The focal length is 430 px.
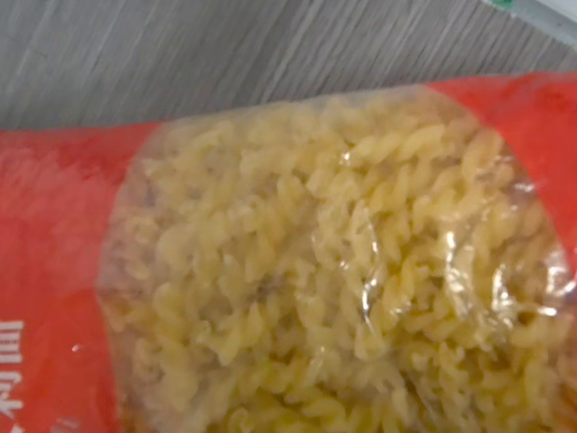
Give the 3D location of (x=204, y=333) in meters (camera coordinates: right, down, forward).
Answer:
(-0.018, 0.024, 0.093)

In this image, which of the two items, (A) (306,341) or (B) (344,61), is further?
(B) (344,61)

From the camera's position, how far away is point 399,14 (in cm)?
13.2

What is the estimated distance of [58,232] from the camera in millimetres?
110

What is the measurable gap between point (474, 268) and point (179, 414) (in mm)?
68

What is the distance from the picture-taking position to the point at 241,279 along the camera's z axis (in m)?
0.09

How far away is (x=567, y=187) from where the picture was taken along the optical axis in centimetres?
7.6

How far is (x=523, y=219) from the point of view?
77 mm

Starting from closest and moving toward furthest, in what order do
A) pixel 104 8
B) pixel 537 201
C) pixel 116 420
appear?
pixel 537 201
pixel 116 420
pixel 104 8

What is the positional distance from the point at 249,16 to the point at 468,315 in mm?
115

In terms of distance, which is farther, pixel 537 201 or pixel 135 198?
pixel 135 198

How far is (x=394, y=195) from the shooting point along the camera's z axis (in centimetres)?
8.6

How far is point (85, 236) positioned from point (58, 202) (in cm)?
1.4

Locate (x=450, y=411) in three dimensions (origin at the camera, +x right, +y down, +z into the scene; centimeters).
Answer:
(3.2, 3.7, 8.0)

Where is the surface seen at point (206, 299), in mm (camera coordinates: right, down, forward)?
(-17, 17, 94)

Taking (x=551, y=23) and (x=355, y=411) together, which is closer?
(x=355, y=411)

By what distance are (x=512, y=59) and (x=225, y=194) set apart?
9.1 centimetres

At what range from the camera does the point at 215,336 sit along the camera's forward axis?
93 mm

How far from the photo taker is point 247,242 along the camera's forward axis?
94 mm

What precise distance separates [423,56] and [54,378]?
126 mm

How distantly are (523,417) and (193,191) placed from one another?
8.3cm

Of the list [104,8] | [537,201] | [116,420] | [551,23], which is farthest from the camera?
[104,8]

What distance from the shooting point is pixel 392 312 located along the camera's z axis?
0.273 feet
